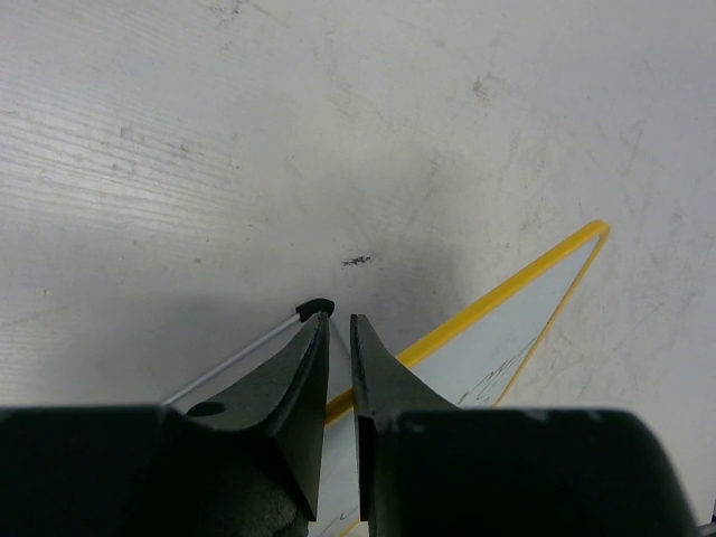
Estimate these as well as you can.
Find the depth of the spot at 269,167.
about 0.268 m
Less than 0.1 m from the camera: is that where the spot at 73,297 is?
no
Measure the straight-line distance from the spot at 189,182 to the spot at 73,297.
about 0.085 m
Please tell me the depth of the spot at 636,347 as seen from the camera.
about 0.506 m
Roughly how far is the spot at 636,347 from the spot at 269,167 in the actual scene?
about 0.472 m
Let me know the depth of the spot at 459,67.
about 0.332 m
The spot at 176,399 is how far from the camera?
about 0.256 m
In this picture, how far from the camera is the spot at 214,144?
about 0.251 m
